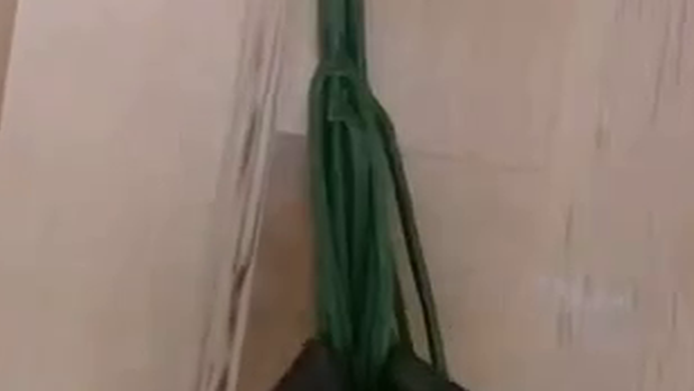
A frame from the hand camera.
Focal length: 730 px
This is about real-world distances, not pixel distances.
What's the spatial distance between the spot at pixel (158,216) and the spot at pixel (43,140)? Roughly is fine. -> 2 centimetres.
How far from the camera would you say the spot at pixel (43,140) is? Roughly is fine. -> 12 centimetres.
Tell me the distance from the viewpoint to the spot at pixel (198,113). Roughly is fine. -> 12 centimetres.
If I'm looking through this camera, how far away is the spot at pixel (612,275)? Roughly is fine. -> 12 centimetres.
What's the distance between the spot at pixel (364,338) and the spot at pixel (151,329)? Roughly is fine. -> 4 centimetres.
